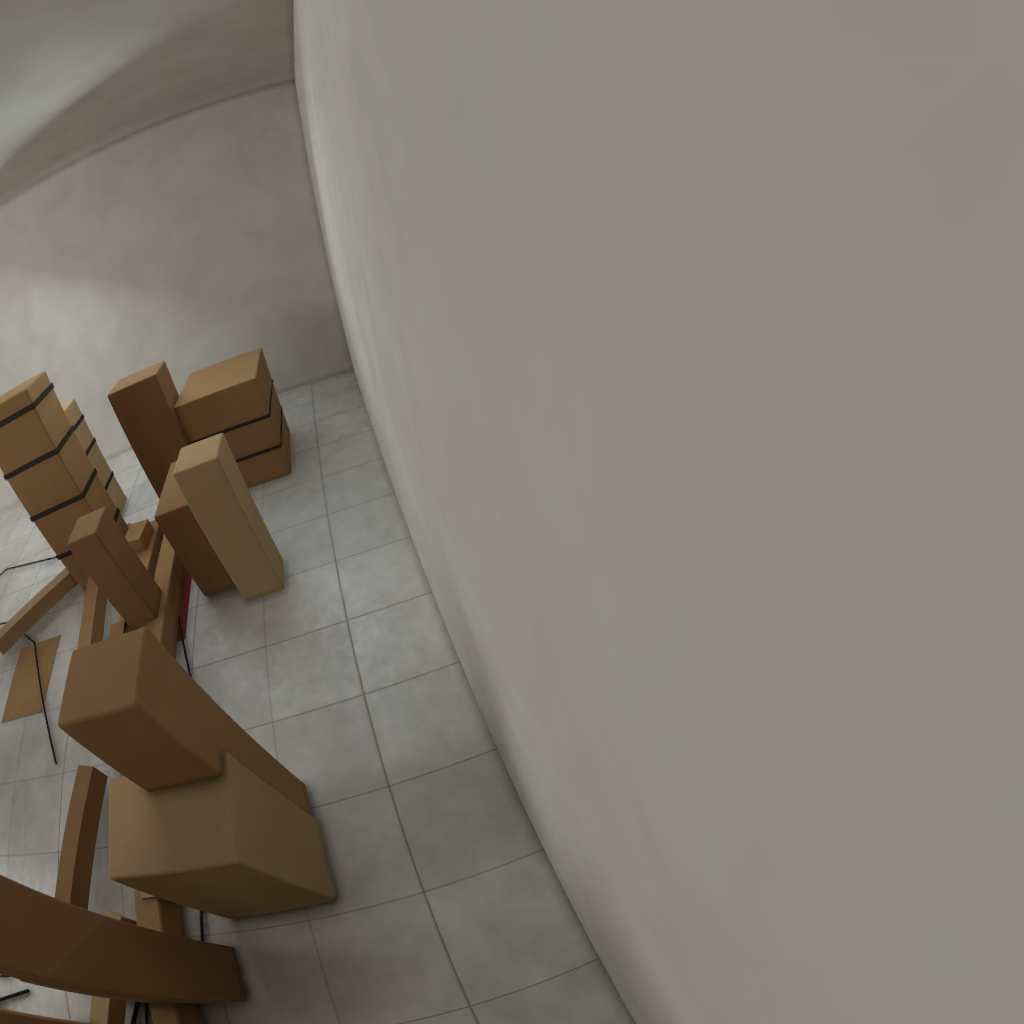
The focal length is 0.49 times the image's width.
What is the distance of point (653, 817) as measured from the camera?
0.877 feet

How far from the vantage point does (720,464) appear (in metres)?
0.129

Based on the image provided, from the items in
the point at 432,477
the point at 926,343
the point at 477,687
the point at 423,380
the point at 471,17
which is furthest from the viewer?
the point at 477,687

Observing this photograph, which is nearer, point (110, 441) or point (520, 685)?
point (520, 685)

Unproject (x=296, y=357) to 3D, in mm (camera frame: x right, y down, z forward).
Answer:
(-1855, -1330, 3930)

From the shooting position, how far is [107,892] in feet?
3.492

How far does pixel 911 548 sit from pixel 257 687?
2.217m

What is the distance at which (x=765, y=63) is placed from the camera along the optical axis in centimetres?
6.2

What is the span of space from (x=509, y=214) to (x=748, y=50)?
15.1 centimetres

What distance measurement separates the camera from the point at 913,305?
0.061m

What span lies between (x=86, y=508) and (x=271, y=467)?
1.213 meters

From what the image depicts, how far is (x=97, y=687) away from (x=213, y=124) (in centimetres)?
393.1

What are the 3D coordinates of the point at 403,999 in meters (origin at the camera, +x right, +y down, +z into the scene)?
(-0.314, 1.409, 0.945)

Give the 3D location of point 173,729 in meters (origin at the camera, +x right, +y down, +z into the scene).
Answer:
(-0.727, 0.467, 0.842)

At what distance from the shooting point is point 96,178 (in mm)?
2287

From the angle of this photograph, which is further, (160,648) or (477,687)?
(477,687)

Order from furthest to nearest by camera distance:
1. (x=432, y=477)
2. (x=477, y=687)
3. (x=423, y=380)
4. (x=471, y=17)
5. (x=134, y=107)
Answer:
1. (x=134, y=107)
2. (x=477, y=687)
3. (x=432, y=477)
4. (x=423, y=380)
5. (x=471, y=17)

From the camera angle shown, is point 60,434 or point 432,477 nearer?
point 432,477

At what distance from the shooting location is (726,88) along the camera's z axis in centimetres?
7.4

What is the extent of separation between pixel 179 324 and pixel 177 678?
361.4cm

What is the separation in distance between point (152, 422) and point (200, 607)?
1143 millimetres

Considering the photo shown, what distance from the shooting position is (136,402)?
227.3cm

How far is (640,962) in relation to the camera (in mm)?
471
